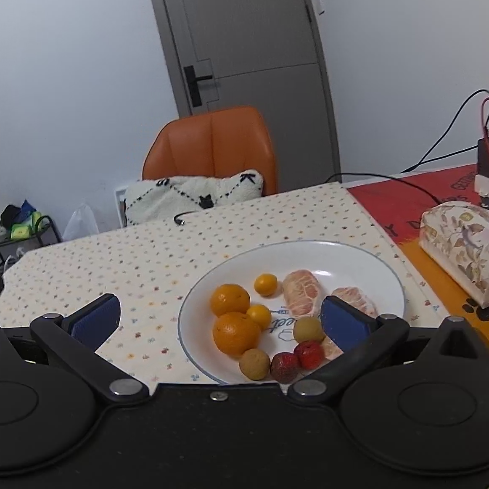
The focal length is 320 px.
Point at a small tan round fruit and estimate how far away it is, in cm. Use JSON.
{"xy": [255, 362], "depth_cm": 22.8}
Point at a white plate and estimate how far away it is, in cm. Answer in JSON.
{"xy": [339, 265], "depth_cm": 32.0}
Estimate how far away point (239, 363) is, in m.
0.236
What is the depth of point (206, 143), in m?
1.049
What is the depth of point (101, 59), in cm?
155.6
